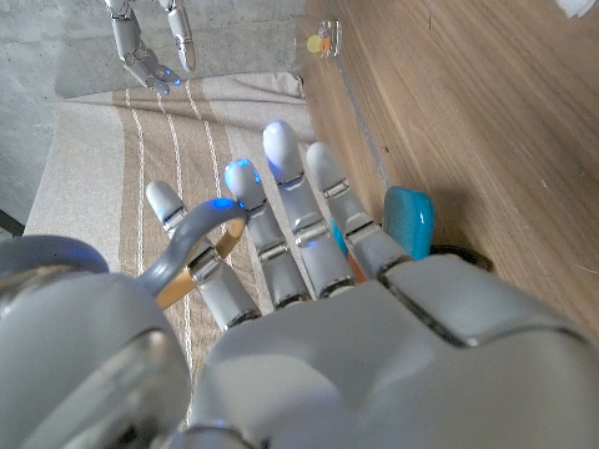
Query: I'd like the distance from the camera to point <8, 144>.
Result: Roughly 97.4 centimetres.
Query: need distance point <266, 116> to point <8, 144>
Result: It's about 108.0 centimetres.
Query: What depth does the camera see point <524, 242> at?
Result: Point <524, 242> sits about 27.3 centimetres away.
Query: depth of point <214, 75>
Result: About 95.8 centimetres from the camera.
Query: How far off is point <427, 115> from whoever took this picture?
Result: Estimated at 37.9 centimetres.
